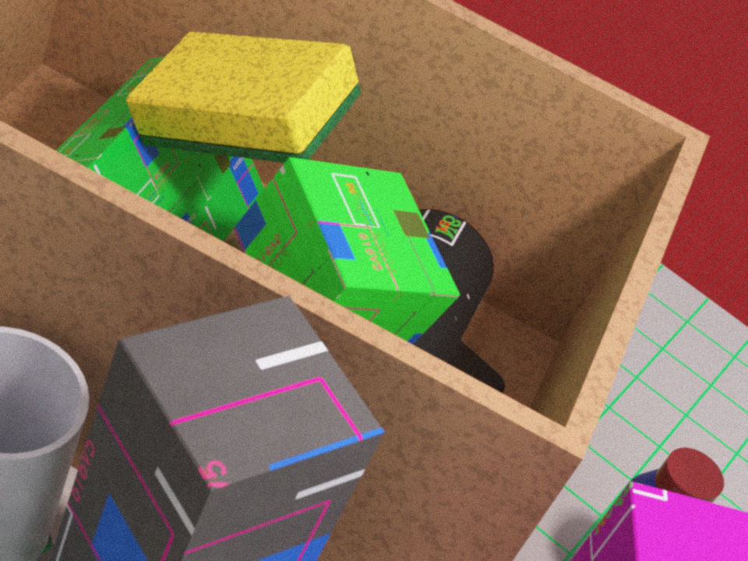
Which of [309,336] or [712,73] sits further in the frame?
[712,73]

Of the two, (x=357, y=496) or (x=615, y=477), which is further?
(x=615, y=477)

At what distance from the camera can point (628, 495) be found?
56.4 centimetres

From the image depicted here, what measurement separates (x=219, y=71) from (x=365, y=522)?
0.787 feet

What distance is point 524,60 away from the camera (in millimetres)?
796

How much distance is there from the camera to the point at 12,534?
0.65m

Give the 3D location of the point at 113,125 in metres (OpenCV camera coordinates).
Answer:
(-0.134, -0.080, 0.773)

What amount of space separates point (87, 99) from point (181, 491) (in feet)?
1.46

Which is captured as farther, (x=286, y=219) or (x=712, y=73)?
(x=712, y=73)

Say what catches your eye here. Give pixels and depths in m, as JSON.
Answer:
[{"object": "sponge", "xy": [245, 97], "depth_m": 0.730}]

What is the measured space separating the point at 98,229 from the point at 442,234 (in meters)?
0.25

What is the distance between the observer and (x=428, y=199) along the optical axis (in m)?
0.87

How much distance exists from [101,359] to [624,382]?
1.164 feet

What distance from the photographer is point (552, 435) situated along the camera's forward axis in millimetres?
605

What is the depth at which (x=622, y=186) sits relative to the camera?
2.686ft

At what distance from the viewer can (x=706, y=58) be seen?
2.83 m

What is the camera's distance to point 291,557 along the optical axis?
585 millimetres

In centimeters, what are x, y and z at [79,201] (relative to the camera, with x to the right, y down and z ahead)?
(-12.2, -3.3, 62.2)
